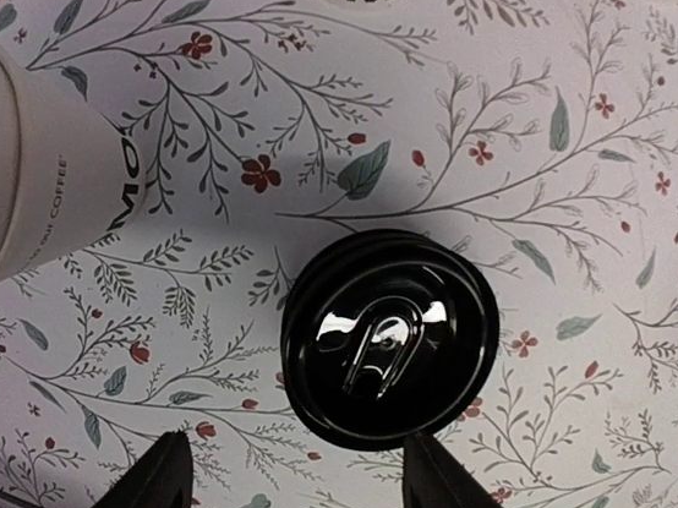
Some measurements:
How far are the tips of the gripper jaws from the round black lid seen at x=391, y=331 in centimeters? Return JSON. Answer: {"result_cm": 8.3}
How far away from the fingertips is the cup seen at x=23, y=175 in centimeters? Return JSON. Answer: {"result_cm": 10.1}
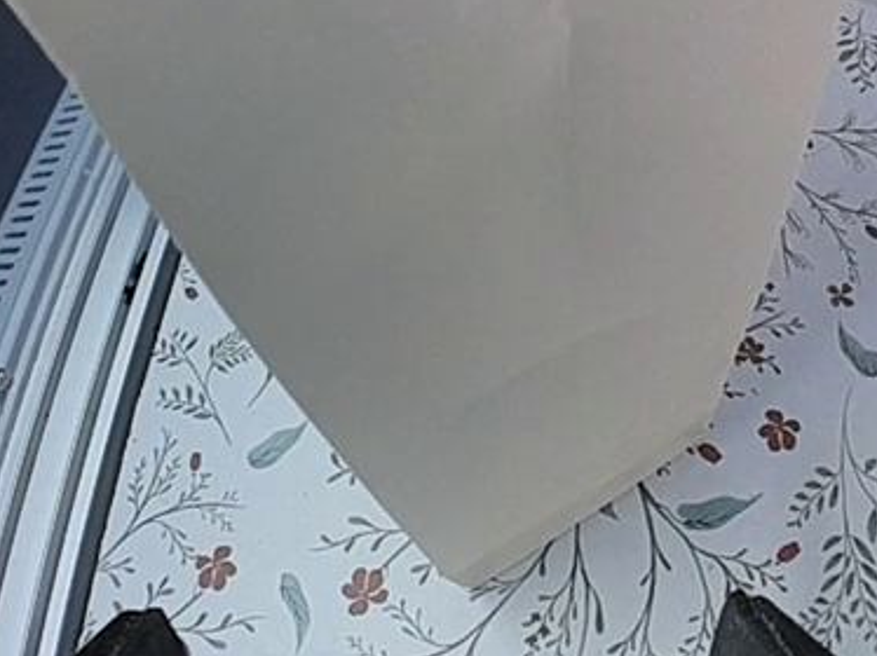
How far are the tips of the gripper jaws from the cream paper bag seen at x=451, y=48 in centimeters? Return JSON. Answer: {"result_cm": 7.7}
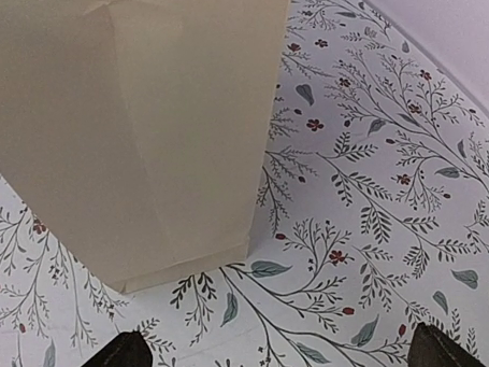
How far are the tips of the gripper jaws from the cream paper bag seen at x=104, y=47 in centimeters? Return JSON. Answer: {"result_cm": 10.0}
